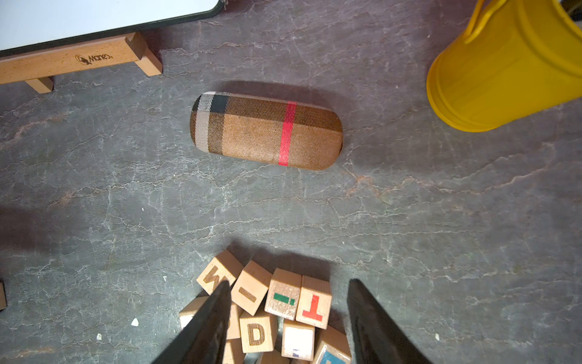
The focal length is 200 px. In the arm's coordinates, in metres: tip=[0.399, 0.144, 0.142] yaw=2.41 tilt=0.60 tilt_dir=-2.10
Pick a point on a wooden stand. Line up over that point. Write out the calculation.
Wooden stand: at (98, 56)
Spot straight below the gripper: (304, 243)
Error right in the picture ≈ -0.206 m
Error up in the picture ≈ 0.178 m
Picture right, in the arm's axes = (cos(yaw), sin(yaw)) = (cos(2.41), sin(2.41)) = (-0.744, 0.668)
Picture up, in the arm's axes = (-sin(yaw), cos(yaw)) = (-0.668, -0.744)
Move = error right * picture right + error up * picture up = -0.206 * (-0.744, 0.668) + 0.178 * (-0.668, -0.744) = (0.034, -0.270) m
Target = tip + move = (0.399, 0.144) + (0.034, -0.270) = (0.433, -0.126) m
Distance to move = sqrt(0.034^2 + (-0.270)^2) = 0.272 m
Lined up already (within 0.02 m)? 0.272 >= 0.02, so no
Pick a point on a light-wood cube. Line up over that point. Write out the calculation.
Light-wood cube: at (251, 286)
Spot straight below the gripper: (304, 243)
Error right in the picture ≈ -0.050 m
Error up in the picture ≈ -0.034 m
Picture right, in the arm's axes = (cos(yaw), sin(yaw)) = (cos(2.41), sin(2.41)) = (-0.744, 0.668)
Picture up, in the arm's axes = (-sin(yaw), cos(yaw)) = (-0.668, -0.744)
Move = error right * picture right + error up * picture up = -0.050 * (-0.744, 0.668) + (-0.034) * (-0.668, -0.744) = (0.060, -0.008) m
Target = tip + move = (0.399, 0.144) + (0.060, -0.008) = (0.459, 0.136) m
Distance to move = sqrt(0.060^2 + (-0.008)^2) = 0.061 m
Lined up already (within 0.02 m)? 0.061 >= 0.02, so no
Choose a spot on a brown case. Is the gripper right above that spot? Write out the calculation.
Brown case: at (261, 129)
Spot straight below the gripper: (304, 243)
Error right in the picture ≈ -0.040 m
Error up in the picture ≈ 0.107 m
Picture right, in the arm's axes = (cos(yaw), sin(yaw)) = (cos(2.41), sin(2.41)) = (-0.744, 0.668)
Picture up, in the arm's axes = (-sin(yaw), cos(yaw)) = (-0.668, -0.744)
Move = error right * picture right + error up * picture up = -0.040 * (-0.744, 0.668) + 0.107 * (-0.668, -0.744) = (-0.042, -0.106) m
Target = tip + move = (0.399, 0.144) + (-0.042, -0.106) = (0.357, 0.038) m
Distance to move = sqrt((-0.042)^2 + (-0.106)^2) = 0.114 m
Lined up (within 0.02 m)? 0.114 >= 0.02, so no
